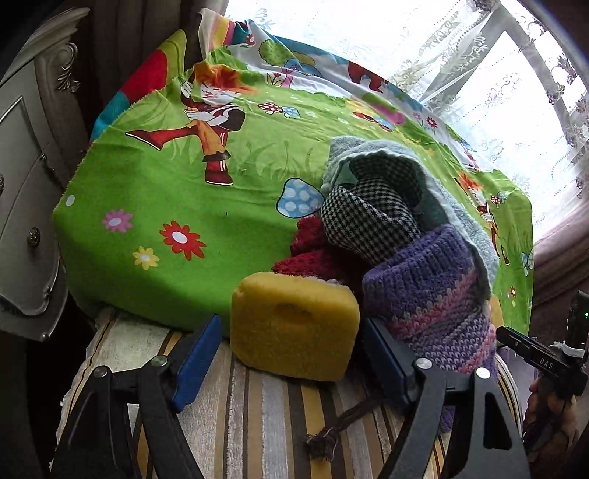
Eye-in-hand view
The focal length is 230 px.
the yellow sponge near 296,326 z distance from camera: 108 mm
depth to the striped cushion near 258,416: 93 mm
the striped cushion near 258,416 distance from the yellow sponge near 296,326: 53 mm
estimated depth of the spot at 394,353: 77 mm
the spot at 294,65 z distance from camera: 404 mm
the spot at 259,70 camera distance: 349 mm
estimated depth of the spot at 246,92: 293 mm
